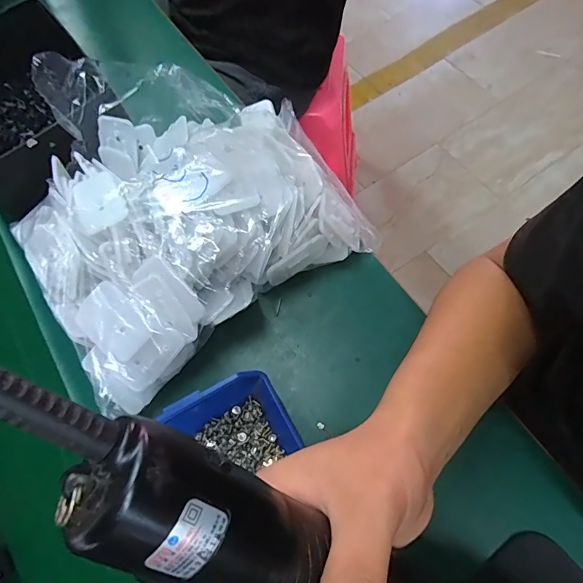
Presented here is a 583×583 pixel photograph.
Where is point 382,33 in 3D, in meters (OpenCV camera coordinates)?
(0.369, -1.040, 1.691)

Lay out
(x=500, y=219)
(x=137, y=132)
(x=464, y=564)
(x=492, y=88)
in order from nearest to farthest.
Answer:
(x=464, y=564) < (x=137, y=132) < (x=500, y=219) < (x=492, y=88)

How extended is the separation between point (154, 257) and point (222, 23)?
591 mm

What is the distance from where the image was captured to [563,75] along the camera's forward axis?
4.947 ft

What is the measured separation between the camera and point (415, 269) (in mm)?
1233

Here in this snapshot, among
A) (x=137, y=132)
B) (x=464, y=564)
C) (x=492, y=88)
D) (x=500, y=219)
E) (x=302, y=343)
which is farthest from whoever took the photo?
(x=492, y=88)

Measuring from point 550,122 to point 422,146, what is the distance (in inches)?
16.89

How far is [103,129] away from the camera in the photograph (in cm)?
46.1

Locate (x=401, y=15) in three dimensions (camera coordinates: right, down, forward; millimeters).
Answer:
(447, -1116, 1697)

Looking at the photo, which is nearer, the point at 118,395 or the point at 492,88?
the point at 118,395

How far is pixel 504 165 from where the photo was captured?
1.376 meters

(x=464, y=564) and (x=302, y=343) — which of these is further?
(x=302, y=343)

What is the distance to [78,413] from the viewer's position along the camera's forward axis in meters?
0.104

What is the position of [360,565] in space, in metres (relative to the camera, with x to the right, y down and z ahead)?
(0.024, 0.095, 0.138)

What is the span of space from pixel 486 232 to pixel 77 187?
1225 mm

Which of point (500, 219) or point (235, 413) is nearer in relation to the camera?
point (235, 413)

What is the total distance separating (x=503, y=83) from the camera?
153.7 centimetres

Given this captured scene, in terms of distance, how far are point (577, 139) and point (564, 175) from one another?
0.575 ft

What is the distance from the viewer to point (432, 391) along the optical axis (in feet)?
0.776

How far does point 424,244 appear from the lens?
50.42 inches

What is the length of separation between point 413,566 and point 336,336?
205mm

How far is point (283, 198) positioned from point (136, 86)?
234mm

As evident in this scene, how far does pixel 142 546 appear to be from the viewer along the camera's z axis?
10.7 cm
